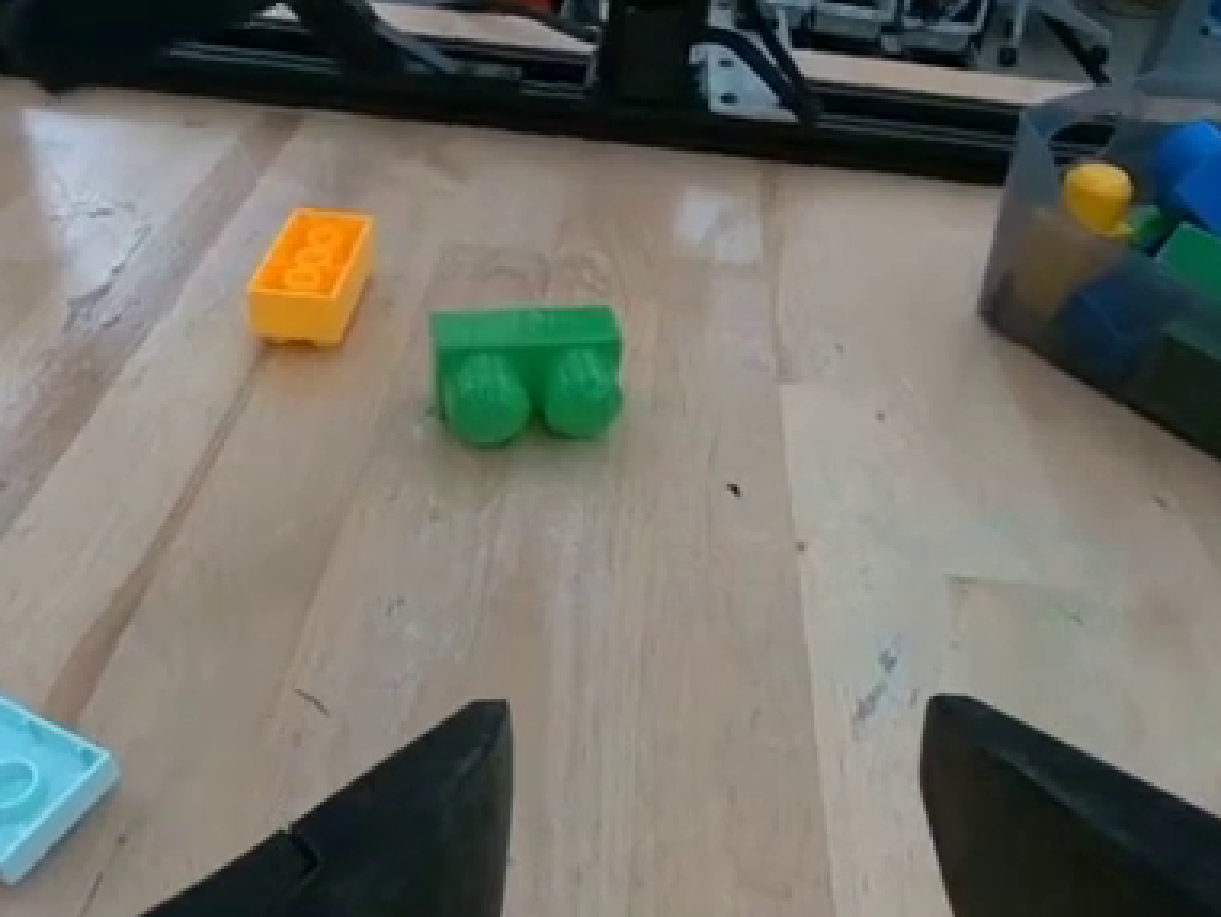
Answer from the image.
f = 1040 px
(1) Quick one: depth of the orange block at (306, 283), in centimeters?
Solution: 37.7 cm
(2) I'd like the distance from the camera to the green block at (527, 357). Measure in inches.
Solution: 13.4 in
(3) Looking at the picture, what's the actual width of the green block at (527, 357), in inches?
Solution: 1.4 in
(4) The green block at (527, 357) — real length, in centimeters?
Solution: 5.9 cm
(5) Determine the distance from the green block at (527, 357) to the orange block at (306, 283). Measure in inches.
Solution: 3.8 in
